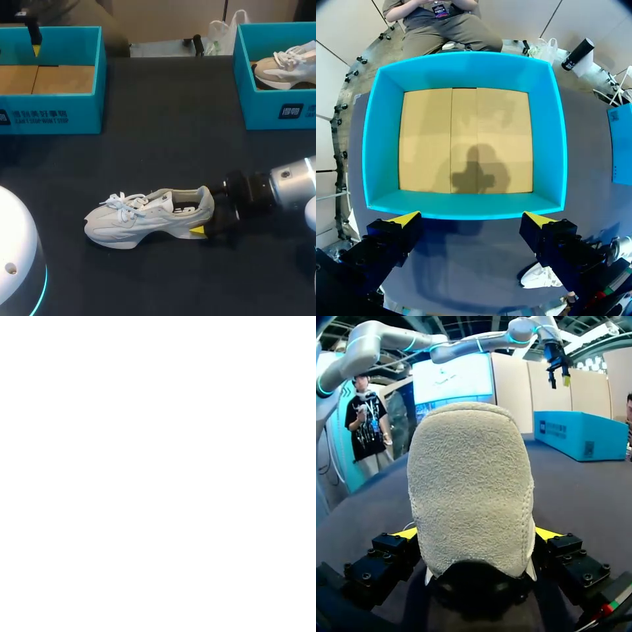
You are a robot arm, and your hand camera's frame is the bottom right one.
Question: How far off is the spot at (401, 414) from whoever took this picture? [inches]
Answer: 78.7 in

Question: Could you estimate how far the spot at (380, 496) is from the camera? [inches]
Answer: 9.8 in

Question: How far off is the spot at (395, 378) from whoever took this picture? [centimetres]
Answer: 191.0 cm

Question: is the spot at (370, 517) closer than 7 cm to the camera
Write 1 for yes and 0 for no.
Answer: 0

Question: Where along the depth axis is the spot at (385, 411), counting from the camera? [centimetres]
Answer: 121.0 cm

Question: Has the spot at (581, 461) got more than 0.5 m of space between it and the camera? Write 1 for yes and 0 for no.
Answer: 0

